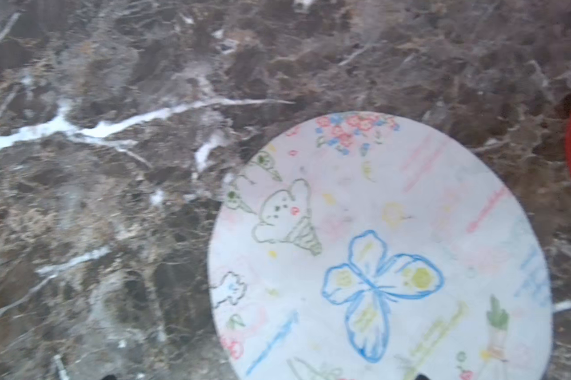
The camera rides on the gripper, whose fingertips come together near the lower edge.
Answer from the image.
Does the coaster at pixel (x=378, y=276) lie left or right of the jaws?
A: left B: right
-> B
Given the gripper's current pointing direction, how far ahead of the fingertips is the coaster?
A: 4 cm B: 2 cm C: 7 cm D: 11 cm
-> C
